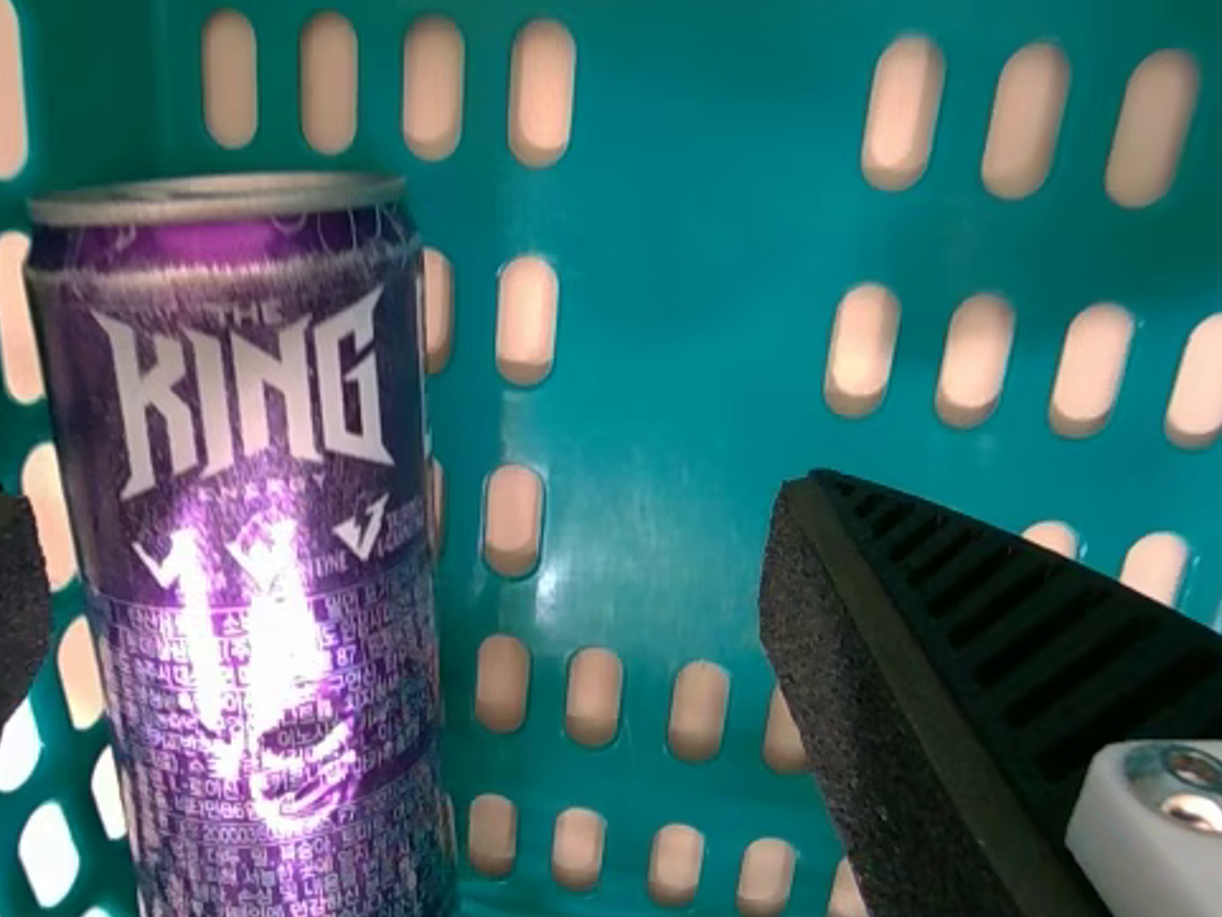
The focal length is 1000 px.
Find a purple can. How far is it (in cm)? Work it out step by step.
Position in the image: (273, 615)
Edges: (89, 623), (432, 603)
Size in the image = √((432 − 89)² + (623 − 603)²) = 344 px
Actual size ≈ 4.9 cm
Depth = focal length × actual size ÷ size in the image = 1000 × 4.9 ÷ 344 = 14.2 cm
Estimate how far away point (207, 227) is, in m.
0.117
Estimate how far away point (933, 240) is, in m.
0.155
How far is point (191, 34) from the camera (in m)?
0.163
